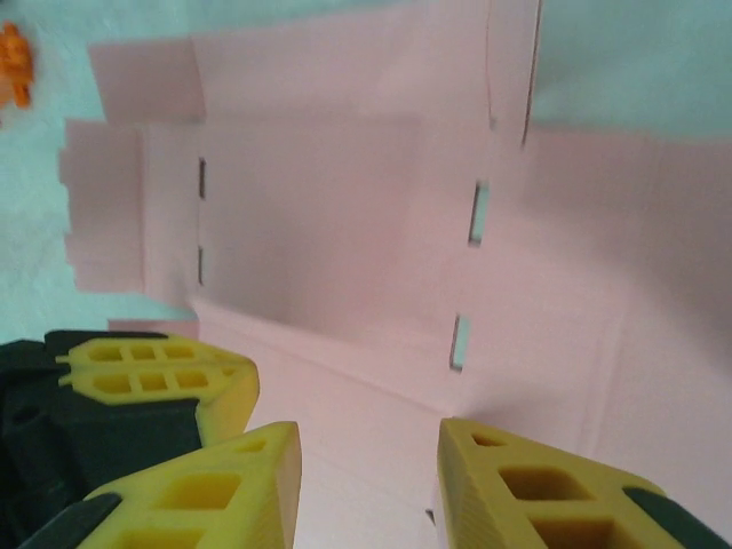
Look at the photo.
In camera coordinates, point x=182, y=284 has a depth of 250 millimeters.
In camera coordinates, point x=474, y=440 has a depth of 80 millimeters.
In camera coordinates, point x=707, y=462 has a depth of 121 millimeters.
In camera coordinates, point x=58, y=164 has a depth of 238 millimeters.
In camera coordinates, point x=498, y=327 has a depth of 150 millimeters.
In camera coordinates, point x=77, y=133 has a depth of 236 millimeters.
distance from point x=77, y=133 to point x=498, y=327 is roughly 234 millimeters
